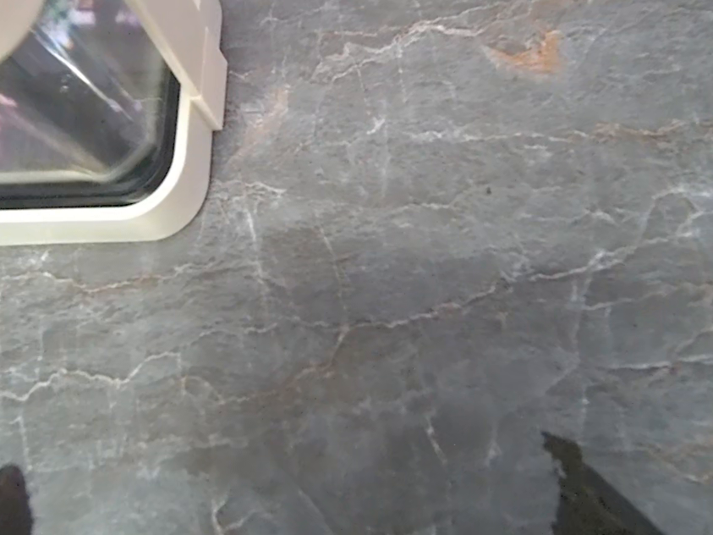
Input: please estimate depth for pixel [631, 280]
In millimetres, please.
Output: 145
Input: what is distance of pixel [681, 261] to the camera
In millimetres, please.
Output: 146
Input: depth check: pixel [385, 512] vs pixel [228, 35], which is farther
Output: pixel [228, 35]
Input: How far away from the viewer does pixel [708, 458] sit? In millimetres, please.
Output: 137
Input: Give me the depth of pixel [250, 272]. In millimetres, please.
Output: 150
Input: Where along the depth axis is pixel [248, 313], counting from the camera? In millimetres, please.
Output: 148
